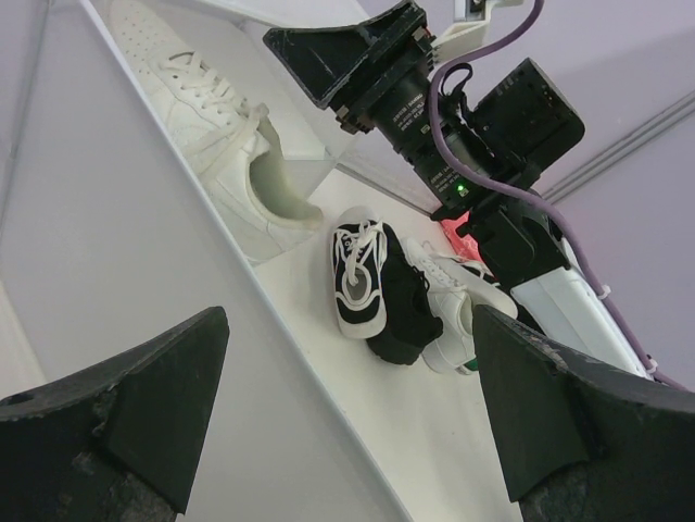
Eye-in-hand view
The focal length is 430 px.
1. Roughly how far is the spot at pixel (306, 124) from the spot at pixel (62, 36) in the actual scene?
1. 54 millimetres
2. 107 millimetres
3. 417 millimetres
4. 211 millimetres
3
2. How do the spot at pixel (269, 331) and the spot at pixel (306, 124) compare, which is closer to the camera?
1. the spot at pixel (306, 124)
2. the spot at pixel (269, 331)
2
3. Pick the farther one: the spot at pixel (11, 188) or the spot at pixel (62, 36).
1. the spot at pixel (62, 36)
2. the spot at pixel (11, 188)
2
4. Measure the straight-line distance from the spot at pixel (662, 124) to the spot at pixel (163, 446).
1. 3480 millimetres
2. 1188 millimetres
3. 2033 millimetres
2
5. How far back from the lens is the spot at pixel (662, 124)?
1. 953 millimetres
2. 524 millimetres
1
6. From the camera, how far is the spot at pixel (590, 145)?
1. 1029 millimetres
2. 165 millimetres
3. 559 millimetres
4. 304 millimetres
1
7. Depth of the spot at pixel (163, 446) from the viewer?
1. 244 millimetres
2. 382 millimetres
3. 155 millimetres
4. 99 millimetres
4
